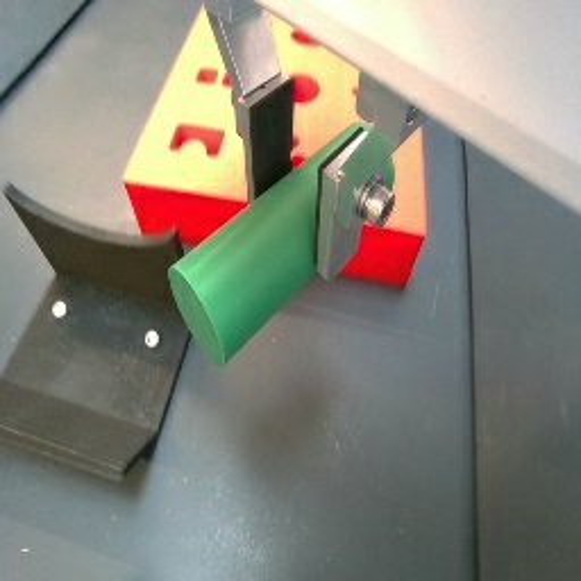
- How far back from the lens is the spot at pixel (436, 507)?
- 0.22 meters
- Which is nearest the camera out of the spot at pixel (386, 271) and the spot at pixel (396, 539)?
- the spot at pixel (396, 539)
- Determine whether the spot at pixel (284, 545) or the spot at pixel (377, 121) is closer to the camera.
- the spot at pixel (377, 121)
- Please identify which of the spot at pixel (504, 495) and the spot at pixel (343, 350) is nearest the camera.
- the spot at pixel (504, 495)
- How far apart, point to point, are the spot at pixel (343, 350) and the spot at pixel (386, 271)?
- 0.06 meters
